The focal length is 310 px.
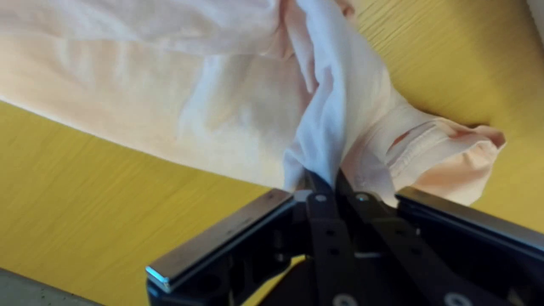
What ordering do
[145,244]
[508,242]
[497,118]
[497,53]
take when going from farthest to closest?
[145,244] → [497,118] → [497,53] → [508,242]

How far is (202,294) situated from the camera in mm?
88

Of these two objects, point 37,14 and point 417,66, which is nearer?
point 37,14

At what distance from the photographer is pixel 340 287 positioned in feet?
0.243

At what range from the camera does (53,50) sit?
221 mm

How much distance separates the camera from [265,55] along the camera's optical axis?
0.230 metres

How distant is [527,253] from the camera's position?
0.311ft

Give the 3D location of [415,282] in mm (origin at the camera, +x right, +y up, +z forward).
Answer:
(35, -31, 76)

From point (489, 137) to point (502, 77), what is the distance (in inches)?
2.11

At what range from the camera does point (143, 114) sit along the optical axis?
0.842 feet

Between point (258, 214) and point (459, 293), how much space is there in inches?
2.59

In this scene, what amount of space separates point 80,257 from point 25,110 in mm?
197

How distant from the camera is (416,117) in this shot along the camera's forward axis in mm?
250

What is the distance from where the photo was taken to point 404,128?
0.245 meters

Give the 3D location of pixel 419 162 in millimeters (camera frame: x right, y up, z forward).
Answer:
(118, -8, 250)

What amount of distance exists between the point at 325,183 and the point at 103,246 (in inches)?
12.42

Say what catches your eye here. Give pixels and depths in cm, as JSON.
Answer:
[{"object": "pale pink garment", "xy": [220, 114], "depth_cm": 25.2}]

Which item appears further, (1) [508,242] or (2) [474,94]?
(2) [474,94]
